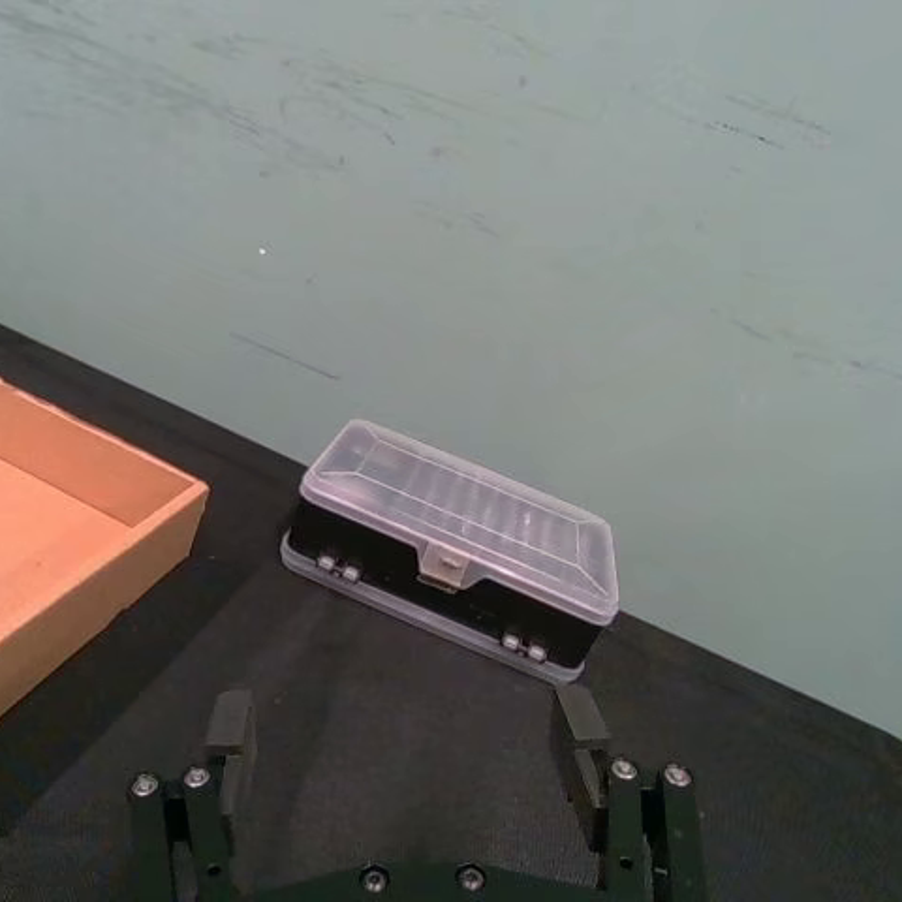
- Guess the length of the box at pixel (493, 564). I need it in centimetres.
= 15.4
